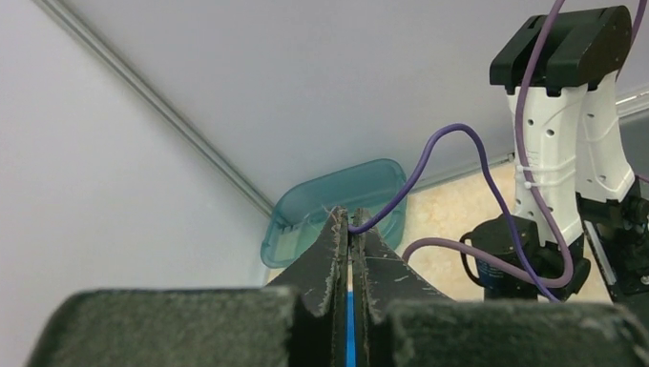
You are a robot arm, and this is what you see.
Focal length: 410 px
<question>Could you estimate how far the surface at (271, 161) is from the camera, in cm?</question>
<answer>104.1</answer>
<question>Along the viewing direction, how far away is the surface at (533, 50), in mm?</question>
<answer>402</answer>
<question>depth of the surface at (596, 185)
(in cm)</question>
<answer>50.8</answer>
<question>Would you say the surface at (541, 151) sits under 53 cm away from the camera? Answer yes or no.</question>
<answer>yes</answer>
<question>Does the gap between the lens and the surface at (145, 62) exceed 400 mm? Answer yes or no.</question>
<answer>yes</answer>
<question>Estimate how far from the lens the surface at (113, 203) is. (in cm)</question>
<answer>79.1</answer>
